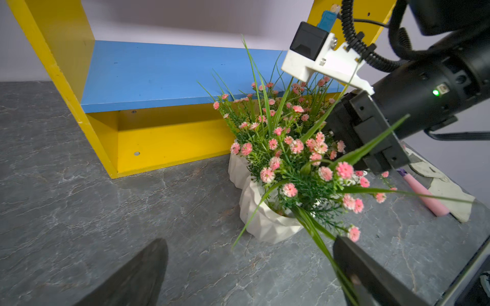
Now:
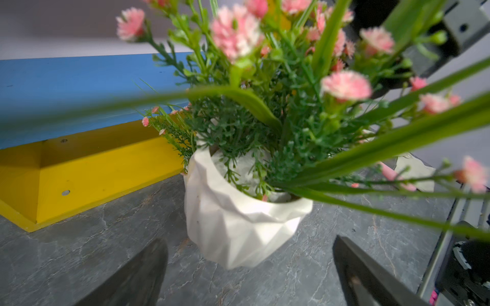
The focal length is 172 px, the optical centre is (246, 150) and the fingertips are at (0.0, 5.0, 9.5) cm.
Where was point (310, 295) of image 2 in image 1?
[330, 281]
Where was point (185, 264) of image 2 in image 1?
[226, 229]
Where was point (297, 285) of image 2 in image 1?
[319, 269]
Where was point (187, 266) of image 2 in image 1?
[227, 231]
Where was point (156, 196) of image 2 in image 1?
[203, 170]
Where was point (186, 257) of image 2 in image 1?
[226, 224]
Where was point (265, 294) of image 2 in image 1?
[290, 269]
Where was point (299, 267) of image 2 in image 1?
[322, 255]
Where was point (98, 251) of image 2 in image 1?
[159, 203]
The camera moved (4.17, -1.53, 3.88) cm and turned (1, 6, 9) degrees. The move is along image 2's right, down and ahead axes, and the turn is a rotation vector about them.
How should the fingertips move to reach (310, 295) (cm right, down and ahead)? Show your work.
Same point in image 1: (330, 281)
Lens distortion: small
Without the rotation = (330, 281) rotated by (-1, -6, -9) degrees = (328, 266)
Parallax in y = 266 - 295 = -29 px
Pixels from centre = 266 - 150 = 116 px
Depth = (focal length · move down - pixels from centre · move ahead) / parallax = (172 · (-1.53) - 116 · 3.88) / (-29) = (-263.16 - 450.08) / (-29) = -713.24 / (-29) = 24.6 cm
Right of the camera ≈ 9.2 cm
Down from the camera ≈ 19.5 cm
Offset = (right, down, depth) - fingertips = (9.2, 19.5, 24.6) - (0.0, 5.0, 9.5) = (9.2, 14.5, 15.1) cm
Between the fingers? no
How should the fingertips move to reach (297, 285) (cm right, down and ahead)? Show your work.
Same point in image 1: (319, 269)
Lens distortion: small
Without the rotation = (319, 269) rotated by (-1, -6, -9) degrees = (316, 257)
Parallax in y = 257 - 285 = -28 px
Pixels from centre = 257 - 150 = 107 px
Depth = (focal length · move down - pixels from centre · move ahead) / parallax = (172 · (-1.53) - 107 · 3.88) / (-28) = (-263.16 - 415.16) / (-28) = -678.32 / (-28) = 24.2 cm
Right of the camera ≈ 7.2 cm
Down from the camera ≈ 17.8 cm
Offset = (right, down, depth) - fingertips = (7.2, 17.8, 24.2) - (0.0, 5.0, 9.5) = (7.2, 12.8, 14.7) cm
Between the fingers? no
